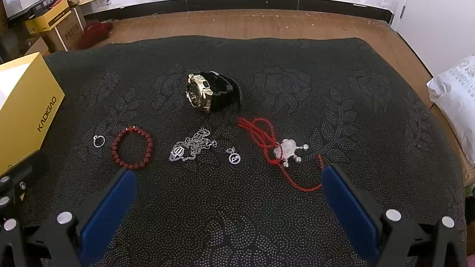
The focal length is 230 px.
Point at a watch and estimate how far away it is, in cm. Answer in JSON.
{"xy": [211, 91], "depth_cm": 29.3}
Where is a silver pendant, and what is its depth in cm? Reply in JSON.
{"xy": [289, 147], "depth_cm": 26.7}
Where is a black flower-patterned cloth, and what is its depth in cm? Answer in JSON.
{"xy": [219, 252], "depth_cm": 19.4}
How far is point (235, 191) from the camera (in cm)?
24.0
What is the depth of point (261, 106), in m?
0.320
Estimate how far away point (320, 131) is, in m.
0.287
